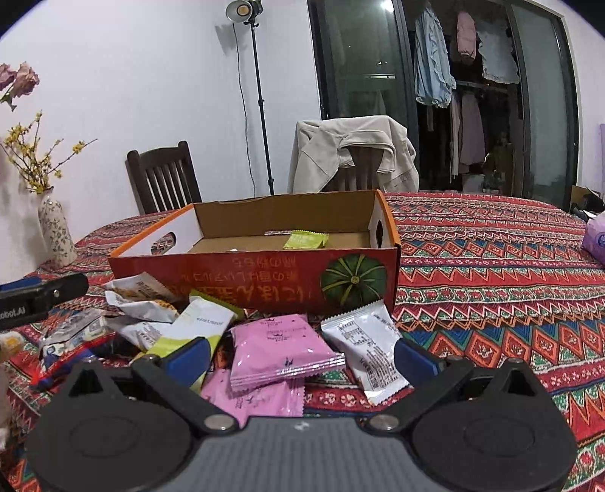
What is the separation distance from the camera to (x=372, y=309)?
23.2 centimetres

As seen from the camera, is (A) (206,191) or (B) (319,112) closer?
(A) (206,191)

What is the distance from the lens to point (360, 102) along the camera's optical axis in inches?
69.48

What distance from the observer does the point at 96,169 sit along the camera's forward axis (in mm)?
692

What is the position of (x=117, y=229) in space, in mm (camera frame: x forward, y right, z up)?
(711, -560, 134)

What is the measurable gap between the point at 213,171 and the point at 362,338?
1471 mm

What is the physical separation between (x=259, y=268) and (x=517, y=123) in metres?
3.973

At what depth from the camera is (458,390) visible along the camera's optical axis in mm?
70

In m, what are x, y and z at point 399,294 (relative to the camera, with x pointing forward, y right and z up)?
(0.281, 0.100, -0.022)

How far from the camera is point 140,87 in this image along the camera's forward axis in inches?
32.01

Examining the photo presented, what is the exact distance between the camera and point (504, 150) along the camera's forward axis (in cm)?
275.1

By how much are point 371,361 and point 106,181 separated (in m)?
0.970

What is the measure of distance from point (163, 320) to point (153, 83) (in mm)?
1187

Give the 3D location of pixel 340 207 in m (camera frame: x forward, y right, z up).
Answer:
(0.433, 0.060, 0.103)

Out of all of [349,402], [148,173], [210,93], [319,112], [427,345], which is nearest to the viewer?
[349,402]

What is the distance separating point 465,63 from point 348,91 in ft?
4.868

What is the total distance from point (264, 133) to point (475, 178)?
280.0 centimetres

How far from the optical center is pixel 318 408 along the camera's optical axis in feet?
0.568

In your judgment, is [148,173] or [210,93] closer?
[148,173]

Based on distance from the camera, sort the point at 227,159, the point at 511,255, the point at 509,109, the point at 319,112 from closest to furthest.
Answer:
1. the point at 511,255
2. the point at 227,159
3. the point at 319,112
4. the point at 509,109

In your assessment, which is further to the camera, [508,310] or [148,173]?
[148,173]

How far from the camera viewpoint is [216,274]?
0.260 metres

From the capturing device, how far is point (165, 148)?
1.007 m
